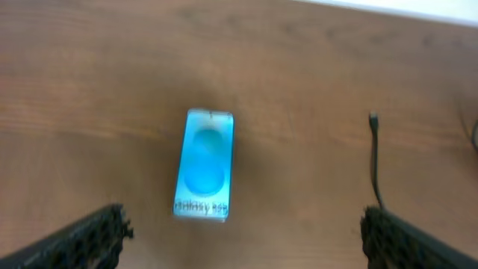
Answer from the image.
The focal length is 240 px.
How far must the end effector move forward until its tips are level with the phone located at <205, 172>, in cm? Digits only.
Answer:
18.6
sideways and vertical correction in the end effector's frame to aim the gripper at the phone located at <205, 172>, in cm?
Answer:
4.6 left, 10.8 down
